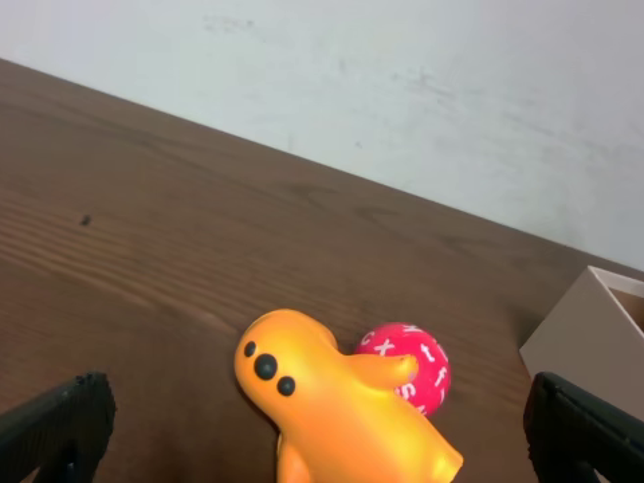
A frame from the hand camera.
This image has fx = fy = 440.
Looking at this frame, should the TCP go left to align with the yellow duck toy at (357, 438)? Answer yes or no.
No.

